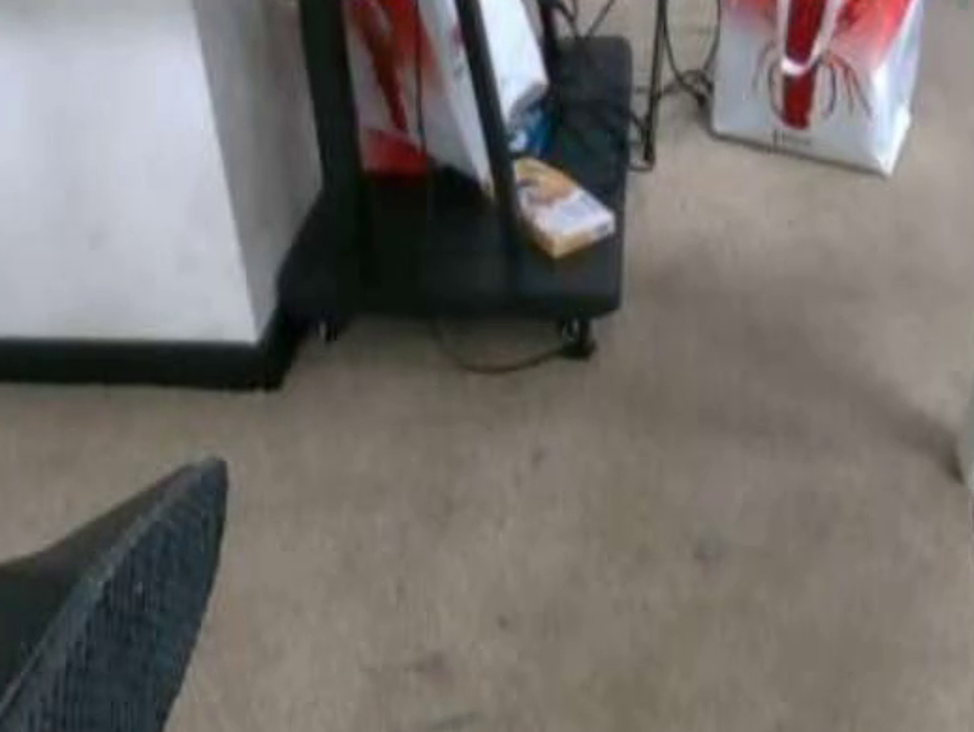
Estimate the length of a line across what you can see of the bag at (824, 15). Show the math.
Physical size ~ 27.7 cm
Endpoints: (724, 2), (918, 28)
Size in pixels = sqrt((918 - 724)**2 + (28 - 2)**2) = 196 px
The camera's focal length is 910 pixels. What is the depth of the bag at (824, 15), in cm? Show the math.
Distance = focal length * physical size / size in pixels = 910 * 27.7 / 196 = 128.6 cm
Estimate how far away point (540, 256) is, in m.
1.10
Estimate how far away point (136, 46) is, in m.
0.90
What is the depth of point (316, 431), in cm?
102.4
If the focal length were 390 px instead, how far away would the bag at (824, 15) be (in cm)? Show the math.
Distance = focal length * physical size / size in pixels = 390 * 27.7 / 196 = 55.1 cm
